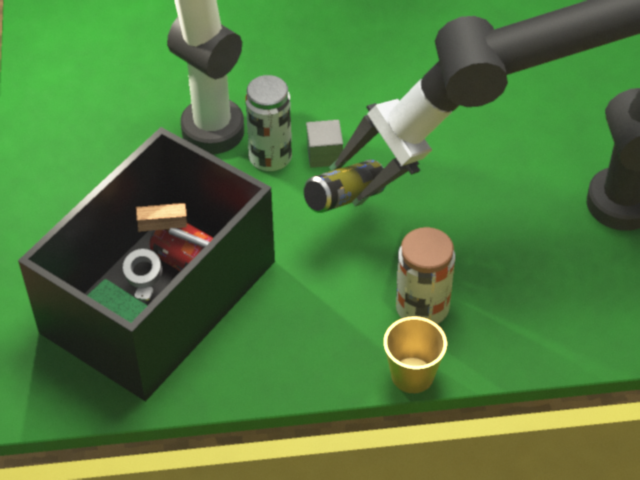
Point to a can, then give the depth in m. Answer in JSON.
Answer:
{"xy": [340, 186], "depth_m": 1.982}

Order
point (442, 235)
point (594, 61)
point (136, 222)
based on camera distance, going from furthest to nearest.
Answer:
1. point (594, 61)
2. point (136, 222)
3. point (442, 235)

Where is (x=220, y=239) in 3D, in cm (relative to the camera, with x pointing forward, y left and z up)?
(188.4, 13.5, 0.1)

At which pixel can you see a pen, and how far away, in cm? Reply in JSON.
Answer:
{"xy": [187, 237], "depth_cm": 199.7}

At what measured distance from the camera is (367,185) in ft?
6.64

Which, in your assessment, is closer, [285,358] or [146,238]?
[285,358]

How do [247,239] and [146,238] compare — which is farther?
[146,238]

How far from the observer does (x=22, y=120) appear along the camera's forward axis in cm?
225.9

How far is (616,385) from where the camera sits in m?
1.95

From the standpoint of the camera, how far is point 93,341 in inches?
74.46

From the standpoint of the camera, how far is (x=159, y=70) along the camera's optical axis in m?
2.33

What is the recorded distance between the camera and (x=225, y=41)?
6.726 feet

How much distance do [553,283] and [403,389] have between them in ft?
0.97

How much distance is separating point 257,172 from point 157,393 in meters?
0.43

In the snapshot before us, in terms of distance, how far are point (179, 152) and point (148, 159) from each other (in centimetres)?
4.6

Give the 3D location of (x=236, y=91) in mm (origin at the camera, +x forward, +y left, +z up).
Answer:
(2298, 138, 245)

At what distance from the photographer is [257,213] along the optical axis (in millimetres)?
1943

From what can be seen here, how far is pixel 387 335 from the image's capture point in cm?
189.1

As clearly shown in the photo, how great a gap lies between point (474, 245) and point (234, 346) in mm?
398
